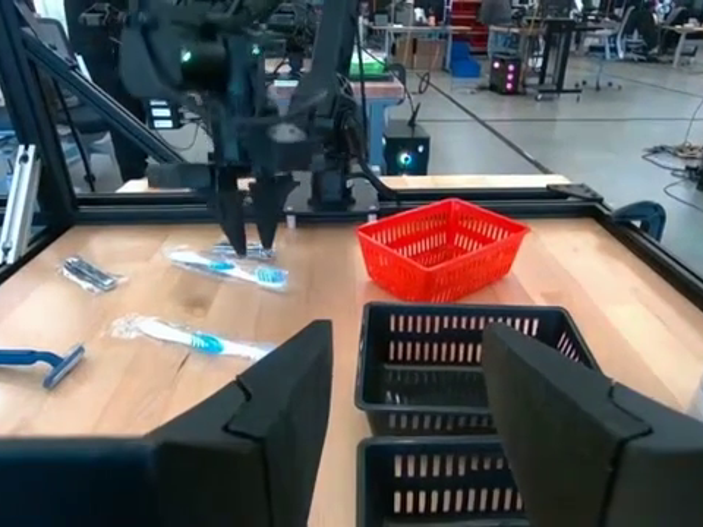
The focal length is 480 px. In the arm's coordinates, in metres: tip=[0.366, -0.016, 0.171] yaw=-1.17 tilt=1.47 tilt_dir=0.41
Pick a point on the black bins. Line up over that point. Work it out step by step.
Black bins: pixel (466, 365)
Going straight down, the gripper lands: below the picture
Gap right in the picture ≈ 0.065 m
Gap up in the picture ≈ 0.214 m
Picture right, in the arm's axes = (cos(yaw), sin(yaw)) = (cos(-1.17), sin(-1.17)) = (0.390, -0.921)
Picture up, in the arm's axes = (-sin(yaw), cos(yaw)) = (0.921, 0.390)
Move = gap right × picture right + gap up × picture up = 0.065 × (0.390, -0.921) + 0.214 × (0.921, 0.390) = (0.222, 0.024) m
Goal = tip + move = (0.366, -0.016) + (0.222, 0.024) = (0.588, 0.008) m
Distance to move = √(0.222² + 0.024²) = 0.223 m
Lined up before the move (within 0.02 m)? 0.223 ≥ 0.02, so no
